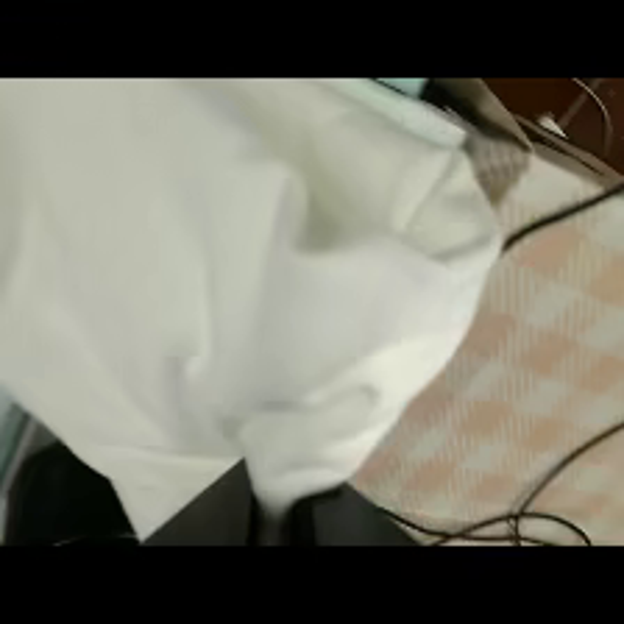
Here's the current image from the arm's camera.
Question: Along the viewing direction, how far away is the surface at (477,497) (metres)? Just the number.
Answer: 0.612

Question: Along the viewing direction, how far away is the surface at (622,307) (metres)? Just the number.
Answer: 0.512

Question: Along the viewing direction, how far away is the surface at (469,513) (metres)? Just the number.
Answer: 0.623

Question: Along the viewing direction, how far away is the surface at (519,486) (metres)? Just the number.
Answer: 0.622

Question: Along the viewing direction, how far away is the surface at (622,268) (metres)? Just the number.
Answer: 0.485

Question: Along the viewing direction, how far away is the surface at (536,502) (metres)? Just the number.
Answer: 0.648

